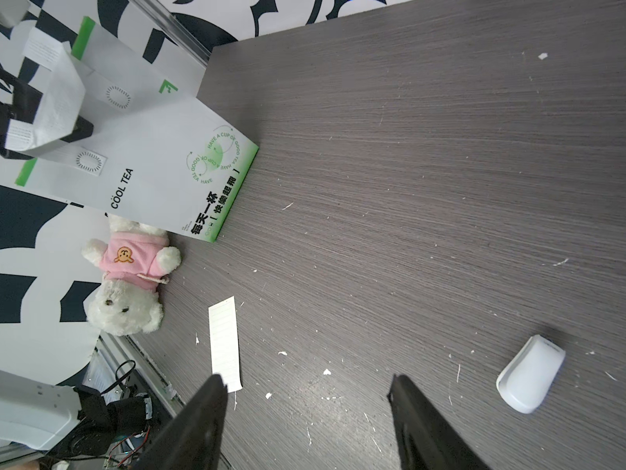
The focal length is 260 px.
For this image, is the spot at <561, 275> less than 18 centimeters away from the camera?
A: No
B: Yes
A
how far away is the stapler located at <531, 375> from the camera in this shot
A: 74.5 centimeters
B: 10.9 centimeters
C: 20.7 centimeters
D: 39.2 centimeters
C
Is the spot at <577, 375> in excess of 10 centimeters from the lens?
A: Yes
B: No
A
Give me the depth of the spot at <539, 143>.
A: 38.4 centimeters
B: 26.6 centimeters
B
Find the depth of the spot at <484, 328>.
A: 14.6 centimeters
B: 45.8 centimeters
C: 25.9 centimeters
C
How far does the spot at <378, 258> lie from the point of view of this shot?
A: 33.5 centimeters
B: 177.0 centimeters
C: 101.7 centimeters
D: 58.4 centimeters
A
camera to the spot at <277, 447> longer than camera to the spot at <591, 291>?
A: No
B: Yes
B
